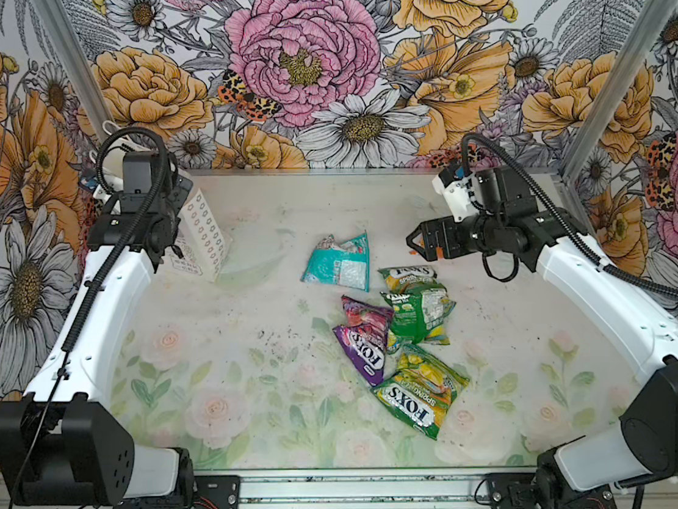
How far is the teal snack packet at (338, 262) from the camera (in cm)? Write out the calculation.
Real span: about 14.4 cm
Endpoints: (306, 262), (371, 262)
Span in the image = 371 - 306 = 65 px
Focal length: about 460 px
Distance from the camera = focal length * real span / span in the image = 460 * 14.4 / 65 = 101.9 cm
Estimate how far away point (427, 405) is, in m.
0.812
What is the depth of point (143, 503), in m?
0.690
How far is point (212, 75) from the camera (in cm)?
105.4
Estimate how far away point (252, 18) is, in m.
0.955
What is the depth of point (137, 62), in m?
1.027
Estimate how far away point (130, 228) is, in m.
0.551
